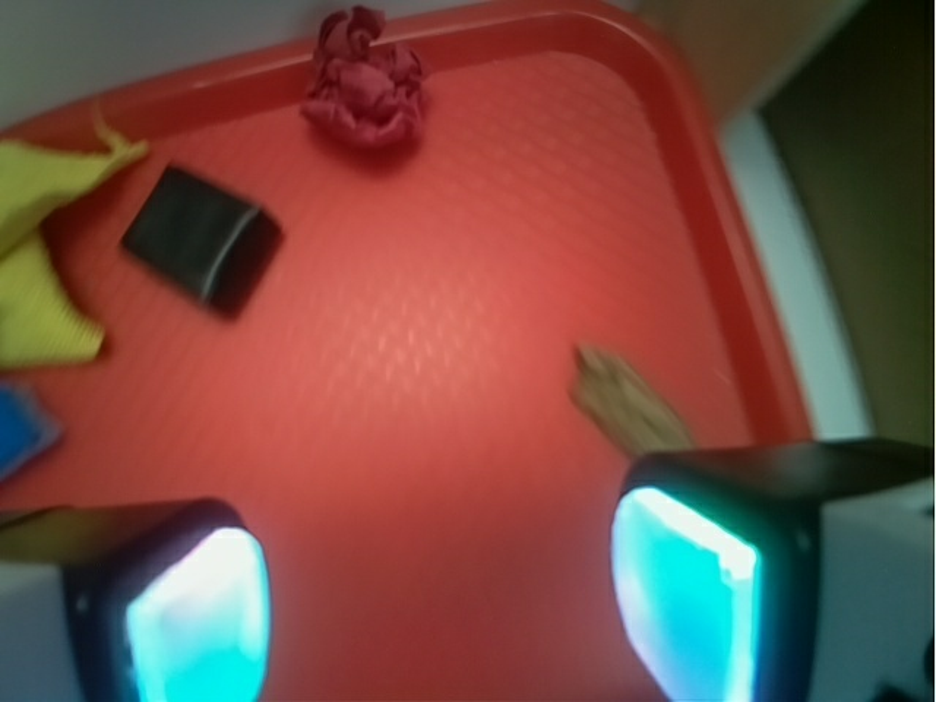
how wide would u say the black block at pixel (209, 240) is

roughly 47 millimeters

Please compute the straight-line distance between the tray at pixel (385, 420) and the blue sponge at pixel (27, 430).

roughly 135 millimeters

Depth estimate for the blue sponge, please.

roughly 168 millimeters

